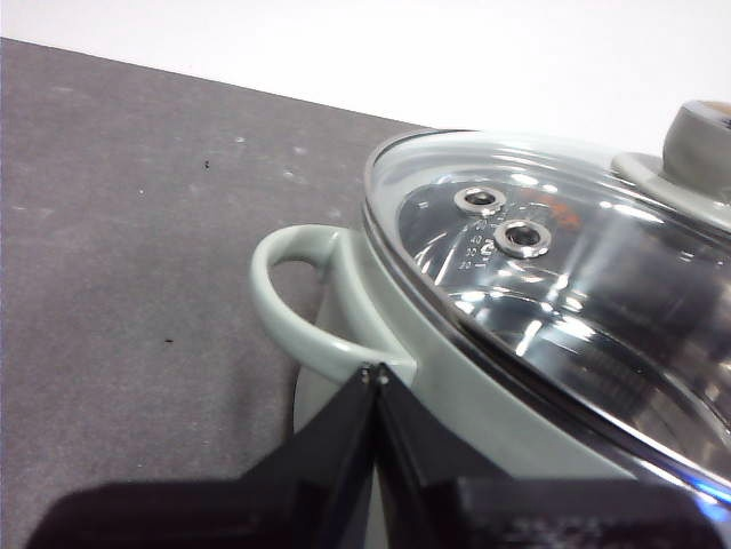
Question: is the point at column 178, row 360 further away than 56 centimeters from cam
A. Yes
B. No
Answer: B. No

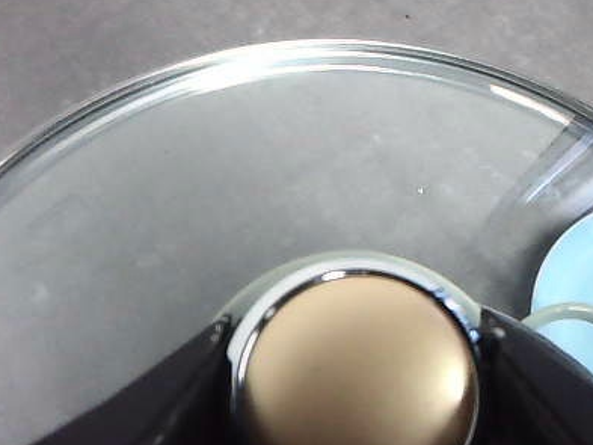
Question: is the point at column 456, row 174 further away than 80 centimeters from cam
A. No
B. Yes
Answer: A. No

